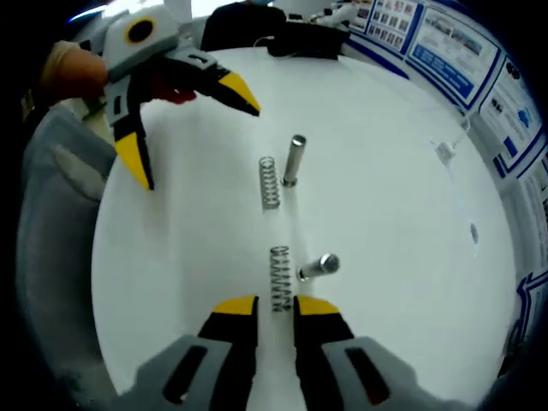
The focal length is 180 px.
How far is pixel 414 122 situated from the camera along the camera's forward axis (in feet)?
0.94

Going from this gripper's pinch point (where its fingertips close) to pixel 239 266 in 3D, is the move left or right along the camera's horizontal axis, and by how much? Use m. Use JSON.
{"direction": "left", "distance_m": 0.035}

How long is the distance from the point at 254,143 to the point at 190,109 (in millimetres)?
139

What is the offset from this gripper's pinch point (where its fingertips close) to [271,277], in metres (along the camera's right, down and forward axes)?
(-0.009, -0.008, 0.013)

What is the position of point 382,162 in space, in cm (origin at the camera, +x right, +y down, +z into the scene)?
(14.2, -6.6, 20.7)

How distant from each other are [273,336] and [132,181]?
226mm

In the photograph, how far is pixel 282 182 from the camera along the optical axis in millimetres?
178

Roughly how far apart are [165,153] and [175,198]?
0.07 m

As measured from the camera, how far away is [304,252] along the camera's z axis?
0.15 metres

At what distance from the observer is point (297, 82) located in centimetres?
28.3

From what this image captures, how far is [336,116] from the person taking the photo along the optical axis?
24.0 cm

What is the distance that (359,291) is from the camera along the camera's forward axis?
0.452ft

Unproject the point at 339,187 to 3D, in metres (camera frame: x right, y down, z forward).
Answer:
(0.066, -0.026, 0.182)

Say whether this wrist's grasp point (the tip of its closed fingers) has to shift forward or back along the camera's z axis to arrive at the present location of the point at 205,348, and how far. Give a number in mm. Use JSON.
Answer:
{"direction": "back", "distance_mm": 75}

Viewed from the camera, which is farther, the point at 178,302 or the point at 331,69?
the point at 331,69

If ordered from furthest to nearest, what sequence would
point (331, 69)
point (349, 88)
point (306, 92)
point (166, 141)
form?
point (331, 69) → point (349, 88) → point (306, 92) → point (166, 141)

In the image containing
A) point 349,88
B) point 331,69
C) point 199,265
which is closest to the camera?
point 199,265

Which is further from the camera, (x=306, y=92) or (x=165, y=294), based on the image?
(x=306, y=92)

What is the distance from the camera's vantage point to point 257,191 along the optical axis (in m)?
0.17

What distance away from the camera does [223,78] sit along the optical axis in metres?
0.12

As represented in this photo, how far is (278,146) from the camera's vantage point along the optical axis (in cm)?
19.9

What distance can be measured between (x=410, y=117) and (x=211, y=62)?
420 mm

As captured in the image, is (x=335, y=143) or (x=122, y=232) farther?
(x=335, y=143)

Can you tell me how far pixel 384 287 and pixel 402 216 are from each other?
87 mm

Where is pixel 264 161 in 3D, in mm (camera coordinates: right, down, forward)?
(-13, -52, 183)

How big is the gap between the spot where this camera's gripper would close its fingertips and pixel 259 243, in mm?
46

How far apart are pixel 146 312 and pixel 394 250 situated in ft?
0.82
